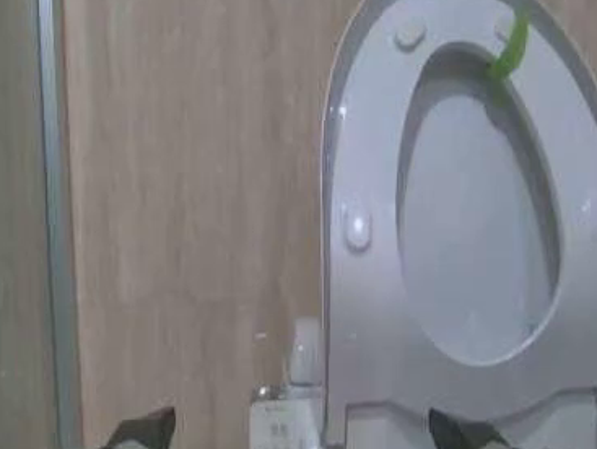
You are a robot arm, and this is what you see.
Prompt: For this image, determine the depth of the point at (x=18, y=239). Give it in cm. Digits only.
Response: 85.3

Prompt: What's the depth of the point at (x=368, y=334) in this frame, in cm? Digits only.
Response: 58.4

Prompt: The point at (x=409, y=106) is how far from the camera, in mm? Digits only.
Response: 673

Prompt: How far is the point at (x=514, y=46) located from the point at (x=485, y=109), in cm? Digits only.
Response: 6.9

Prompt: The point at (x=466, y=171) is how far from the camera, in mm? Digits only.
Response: 718

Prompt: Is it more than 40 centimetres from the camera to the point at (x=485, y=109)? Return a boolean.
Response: true

